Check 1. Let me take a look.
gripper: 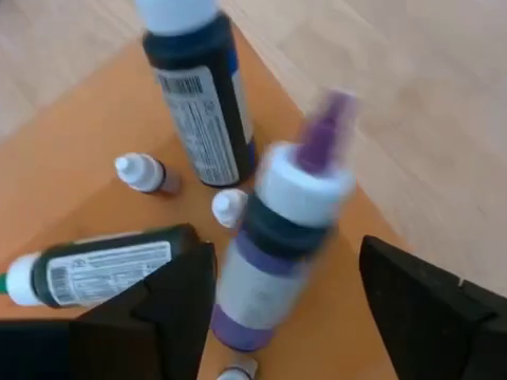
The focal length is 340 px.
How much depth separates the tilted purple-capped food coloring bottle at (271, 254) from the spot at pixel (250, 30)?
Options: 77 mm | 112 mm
77 mm
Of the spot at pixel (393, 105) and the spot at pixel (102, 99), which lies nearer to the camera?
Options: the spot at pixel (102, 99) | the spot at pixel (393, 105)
the spot at pixel (393, 105)
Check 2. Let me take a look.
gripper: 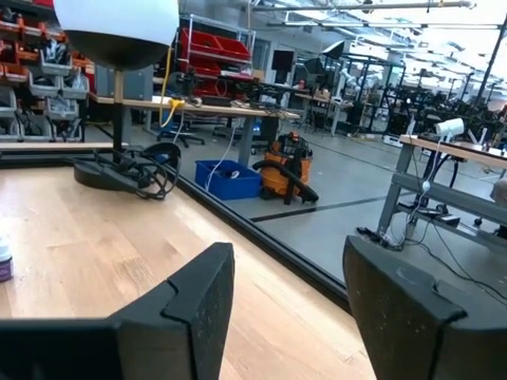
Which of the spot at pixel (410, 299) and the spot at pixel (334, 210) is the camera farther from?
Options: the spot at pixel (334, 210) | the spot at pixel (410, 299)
the spot at pixel (334, 210)
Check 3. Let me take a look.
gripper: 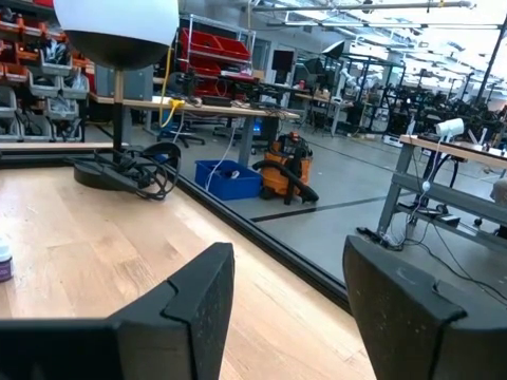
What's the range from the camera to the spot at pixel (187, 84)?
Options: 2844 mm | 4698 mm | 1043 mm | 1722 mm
2844 mm
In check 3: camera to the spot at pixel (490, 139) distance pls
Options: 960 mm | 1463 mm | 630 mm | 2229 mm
2229 mm
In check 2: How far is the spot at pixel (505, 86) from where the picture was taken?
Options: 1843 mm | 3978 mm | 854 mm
3978 mm
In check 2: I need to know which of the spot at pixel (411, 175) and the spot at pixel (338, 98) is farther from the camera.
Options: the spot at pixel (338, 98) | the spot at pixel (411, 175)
the spot at pixel (338, 98)
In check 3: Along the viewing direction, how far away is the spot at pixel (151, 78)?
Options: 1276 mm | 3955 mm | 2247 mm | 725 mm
2247 mm
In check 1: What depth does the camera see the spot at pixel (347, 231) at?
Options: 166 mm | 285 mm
166 mm
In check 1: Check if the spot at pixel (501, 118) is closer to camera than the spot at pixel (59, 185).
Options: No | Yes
Yes
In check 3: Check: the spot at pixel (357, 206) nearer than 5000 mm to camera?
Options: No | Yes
Yes
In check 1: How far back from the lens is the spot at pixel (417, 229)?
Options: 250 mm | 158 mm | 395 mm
158 mm
